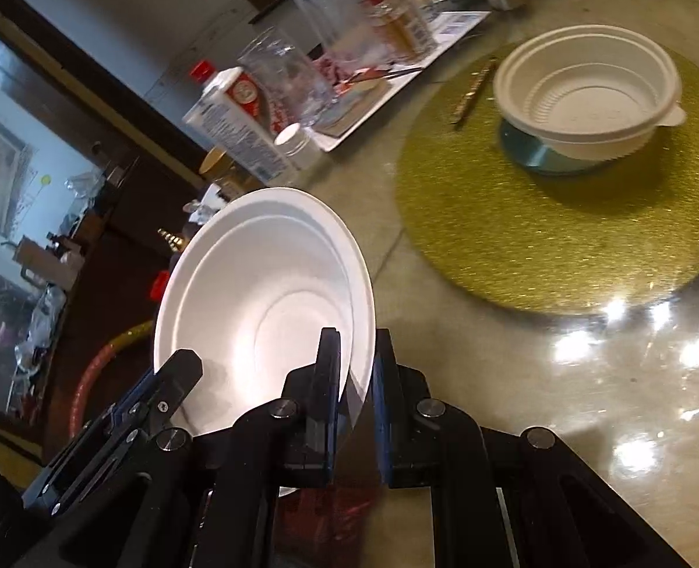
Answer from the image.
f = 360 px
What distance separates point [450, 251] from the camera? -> around 25.7 centimeters
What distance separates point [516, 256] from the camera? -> around 22.2 centimeters
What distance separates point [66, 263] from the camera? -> around 96.8 centimeters
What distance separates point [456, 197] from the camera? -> around 27.5 centimeters
